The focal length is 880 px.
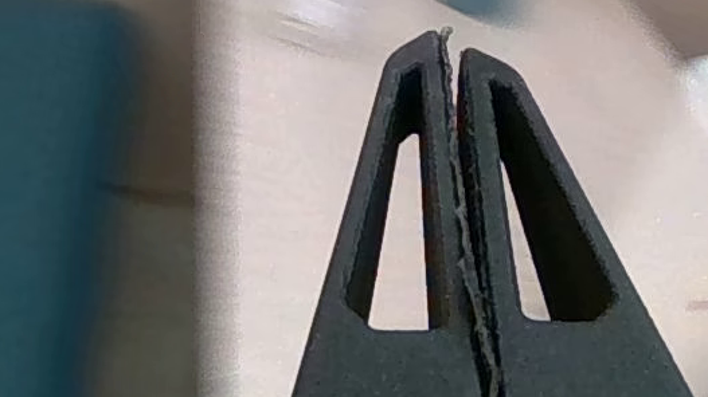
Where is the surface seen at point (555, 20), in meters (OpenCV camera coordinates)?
(0.284, -0.252, 1.223)

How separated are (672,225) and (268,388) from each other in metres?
0.304

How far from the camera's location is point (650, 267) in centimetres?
64.9

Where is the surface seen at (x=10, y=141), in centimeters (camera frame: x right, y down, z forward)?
(-44.9, -7.7, 115.7)

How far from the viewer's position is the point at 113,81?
1.318 m

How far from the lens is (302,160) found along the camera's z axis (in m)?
0.819

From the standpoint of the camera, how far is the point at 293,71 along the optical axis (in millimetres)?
931

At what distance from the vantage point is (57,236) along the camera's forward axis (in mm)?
1051

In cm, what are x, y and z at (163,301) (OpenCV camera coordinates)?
(-34.0, 17.9, 161.2)

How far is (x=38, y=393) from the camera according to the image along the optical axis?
2.898 feet

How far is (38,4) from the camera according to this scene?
4.701 ft

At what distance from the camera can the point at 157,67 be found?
1.602m

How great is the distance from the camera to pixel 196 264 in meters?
1.697
